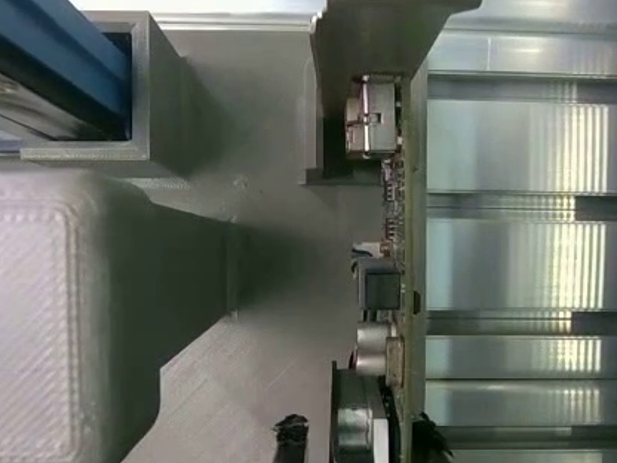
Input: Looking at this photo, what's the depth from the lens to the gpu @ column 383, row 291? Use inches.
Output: Roughly 4.7 in.
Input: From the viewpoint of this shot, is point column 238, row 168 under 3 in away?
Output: No.
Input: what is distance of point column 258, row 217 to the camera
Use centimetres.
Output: The camera is 19.1 cm from point column 258, row 217.
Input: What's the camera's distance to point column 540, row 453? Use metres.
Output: 0.195 m or so.
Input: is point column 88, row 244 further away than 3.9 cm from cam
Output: Yes.
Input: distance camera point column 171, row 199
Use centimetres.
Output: The camera is 19.2 cm from point column 171, row 199.
